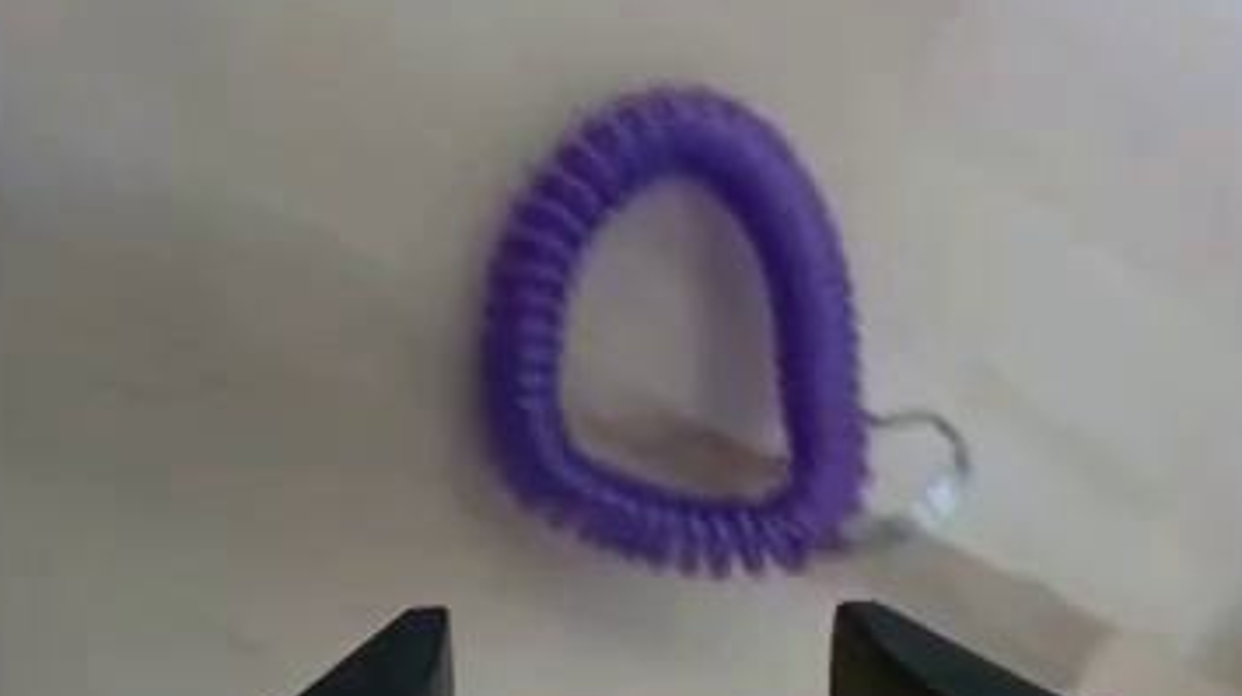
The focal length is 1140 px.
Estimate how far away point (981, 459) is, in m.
0.153
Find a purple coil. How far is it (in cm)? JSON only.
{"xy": [659, 134], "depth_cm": 13.0}
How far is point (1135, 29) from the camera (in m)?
0.141
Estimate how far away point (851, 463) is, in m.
0.138
